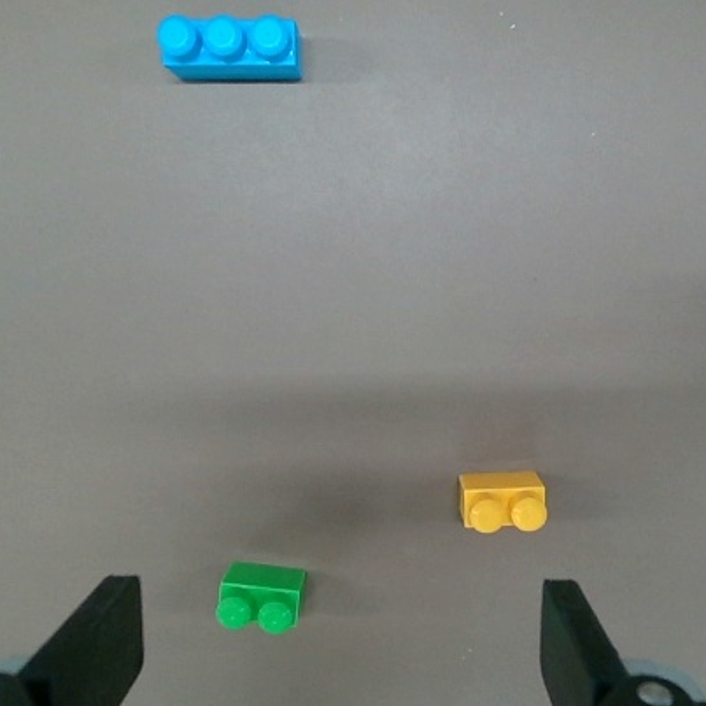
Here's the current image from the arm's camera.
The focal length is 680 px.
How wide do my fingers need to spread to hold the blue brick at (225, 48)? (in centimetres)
Approx. 4.4 centimetres

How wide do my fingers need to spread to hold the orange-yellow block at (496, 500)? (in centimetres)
Approx. 4.2 centimetres

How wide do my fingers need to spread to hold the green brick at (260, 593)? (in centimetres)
Approx. 4.5 centimetres

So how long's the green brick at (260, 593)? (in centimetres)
Approx. 6.5 centimetres

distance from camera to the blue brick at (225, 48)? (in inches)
Approx. 18.4 inches

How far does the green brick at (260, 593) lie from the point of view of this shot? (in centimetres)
Approx. 52.8 centimetres

